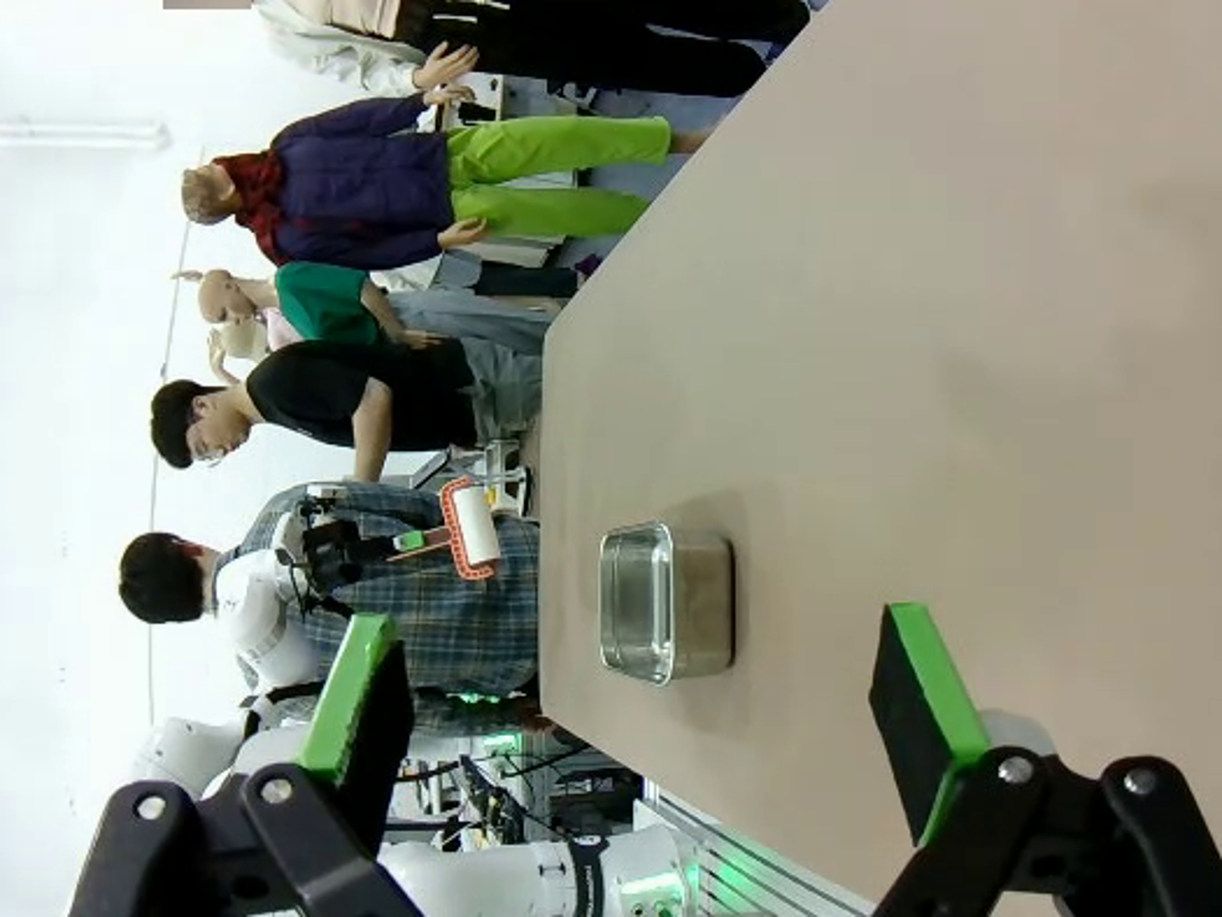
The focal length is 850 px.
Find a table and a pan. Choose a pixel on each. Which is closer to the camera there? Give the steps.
Table: pixel (1022, 308), depth ≈ 37.4 cm
Pan: pixel (666, 601), depth ≈ 62.6 cm
Depths: 37.4 < 62.6
Answer: table
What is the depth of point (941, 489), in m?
0.424
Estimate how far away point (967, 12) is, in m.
0.412
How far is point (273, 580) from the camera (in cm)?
108.5
